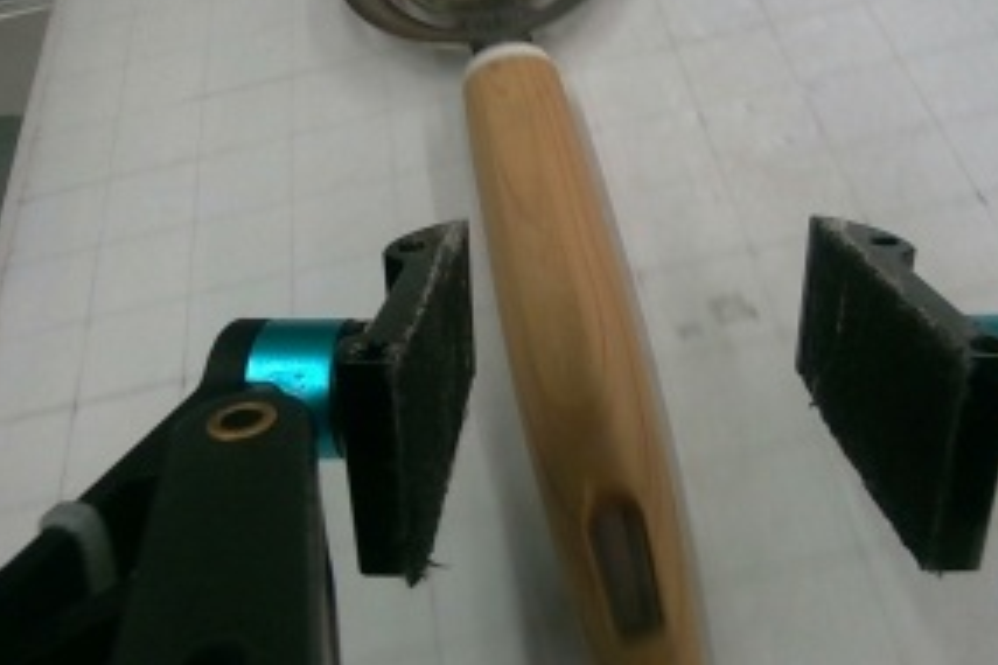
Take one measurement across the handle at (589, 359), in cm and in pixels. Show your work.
Physical size ≈ 2.4 cm
Endpoints: (511, 378), (644, 347)
Size in pixels = √((644 - 511)² + (378 - 347)²) = 137 px
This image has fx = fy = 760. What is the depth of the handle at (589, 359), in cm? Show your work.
Distance from the camera = focal length · physical size / size in pixels = 760 · 2.4 / 137 = 13.3 cm
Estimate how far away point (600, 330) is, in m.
0.131
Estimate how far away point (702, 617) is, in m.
0.122
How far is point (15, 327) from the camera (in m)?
0.169
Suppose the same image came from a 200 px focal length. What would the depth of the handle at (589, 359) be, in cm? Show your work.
Distance from the camera = focal length · physical size / size in pixels = 200 · 2.4 / 137 = 3.5 cm
